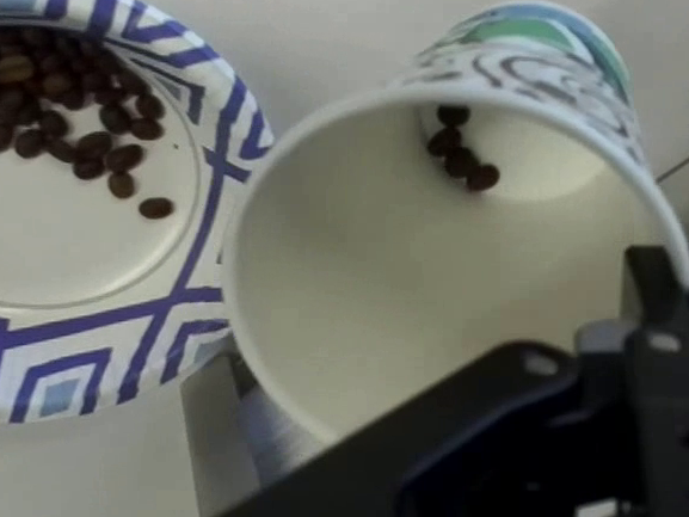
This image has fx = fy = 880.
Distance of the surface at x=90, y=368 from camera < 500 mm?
Yep.
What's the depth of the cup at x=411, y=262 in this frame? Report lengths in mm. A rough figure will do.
Approximately 221 mm.
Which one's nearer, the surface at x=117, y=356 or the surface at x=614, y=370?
The surface at x=614, y=370, I think.
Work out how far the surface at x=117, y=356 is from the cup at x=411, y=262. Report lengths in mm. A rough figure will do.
146 mm or so.
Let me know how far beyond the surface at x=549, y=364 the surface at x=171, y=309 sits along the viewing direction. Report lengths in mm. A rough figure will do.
The gap is 214 mm.
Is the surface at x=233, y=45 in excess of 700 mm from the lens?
Nope.
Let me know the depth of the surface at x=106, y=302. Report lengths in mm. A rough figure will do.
That's 342 mm.
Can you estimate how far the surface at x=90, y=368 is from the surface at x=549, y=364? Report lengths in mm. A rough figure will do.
About 239 mm apart.
